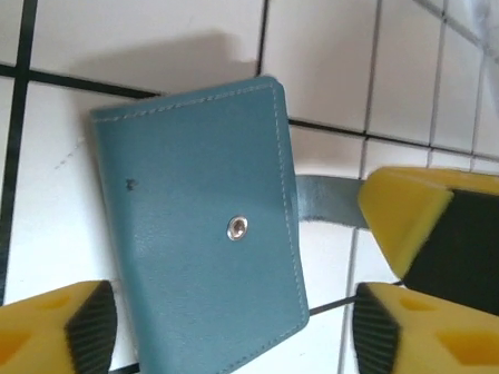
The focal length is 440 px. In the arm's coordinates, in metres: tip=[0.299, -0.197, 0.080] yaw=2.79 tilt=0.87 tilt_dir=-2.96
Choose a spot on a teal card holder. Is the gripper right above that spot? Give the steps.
Teal card holder: pixel (196, 166)
Going straight down, the gripper lands at: (79, 237)
Error right in the image ≈ 0.031 m
Error up in the image ≈ 0.022 m
Image right, in the arm's axes = (cos(yaw), sin(yaw)) = (cos(2.79), sin(2.79)) = (-0.939, 0.344)
Image up, in the arm's axes = (-sin(yaw), cos(yaw)) = (-0.344, -0.939)
Move = error right · image right + error up · image up = 0.031 · (-0.939, 0.344) + 0.022 · (-0.344, -0.939) = (-0.037, -0.010) m
Goal = tip + move = (0.299, -0.197) + (-0.037, -0.010) = (0.262, -0.207) m
Distance to move = √((-0.037)² + (-0.010)²) = 0.038 m
Lined up (within 0.02 m)? 0.038 ≥ 0.02, so no
